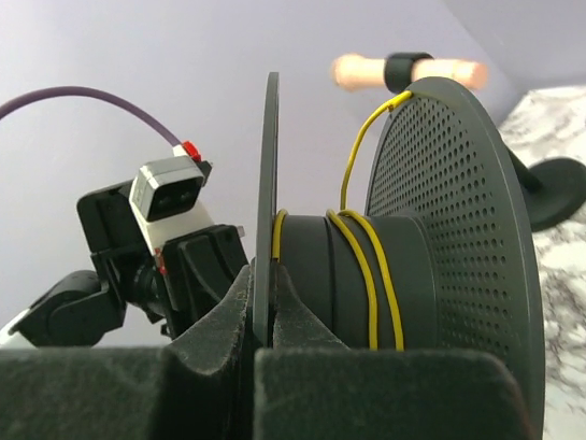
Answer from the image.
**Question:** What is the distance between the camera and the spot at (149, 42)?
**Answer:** about 58.6 cm

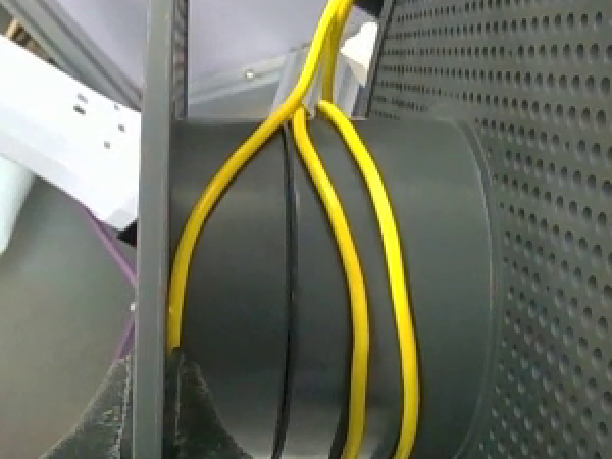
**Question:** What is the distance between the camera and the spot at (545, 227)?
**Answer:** about 14.7 cm

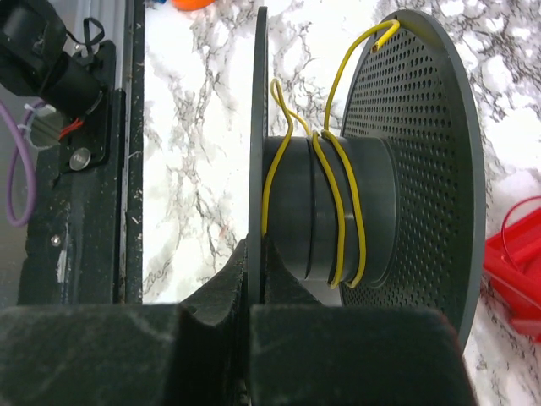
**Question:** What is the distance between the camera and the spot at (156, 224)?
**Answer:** about 34.6 cm

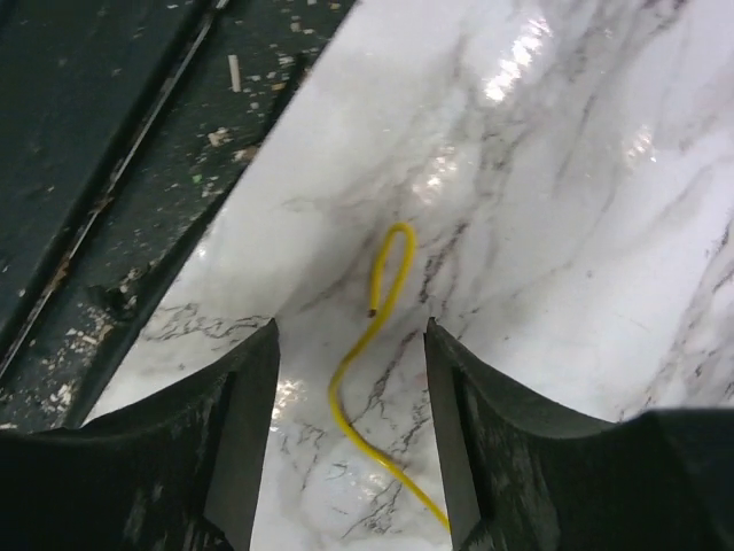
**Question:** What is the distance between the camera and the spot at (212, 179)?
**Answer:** about 15.4 cm

